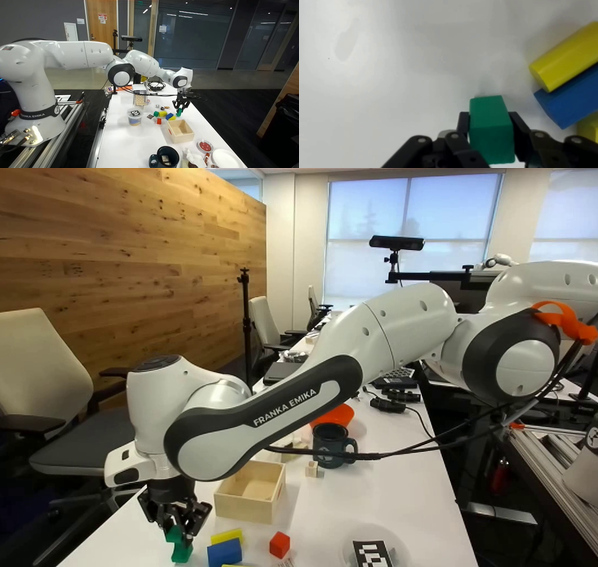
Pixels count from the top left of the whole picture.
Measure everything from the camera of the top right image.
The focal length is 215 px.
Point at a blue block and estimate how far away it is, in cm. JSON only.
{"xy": [585, 93], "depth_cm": 17.0}
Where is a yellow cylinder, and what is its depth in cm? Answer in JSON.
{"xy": [574, 57], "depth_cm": 16.5}
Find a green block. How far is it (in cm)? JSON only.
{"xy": [491, 142], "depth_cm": 14.6}
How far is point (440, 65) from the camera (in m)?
0.198
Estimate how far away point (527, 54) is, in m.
0.192
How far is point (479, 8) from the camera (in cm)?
18.2
